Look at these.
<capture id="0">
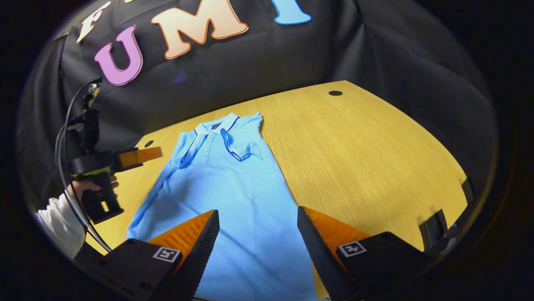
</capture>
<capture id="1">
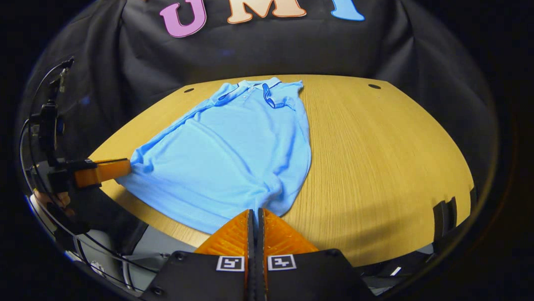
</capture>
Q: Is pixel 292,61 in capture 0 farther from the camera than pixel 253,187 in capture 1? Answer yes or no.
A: yes
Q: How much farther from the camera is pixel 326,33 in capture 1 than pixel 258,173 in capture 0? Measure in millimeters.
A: 162 millimetres
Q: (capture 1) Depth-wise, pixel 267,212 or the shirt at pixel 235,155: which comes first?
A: pixel 267,212
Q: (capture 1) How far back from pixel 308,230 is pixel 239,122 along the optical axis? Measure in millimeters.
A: roughly 192 millimetres
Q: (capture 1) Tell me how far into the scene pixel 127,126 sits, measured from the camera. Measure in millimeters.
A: roughly 449 millimetres
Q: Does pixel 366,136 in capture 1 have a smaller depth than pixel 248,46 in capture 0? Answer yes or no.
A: yes
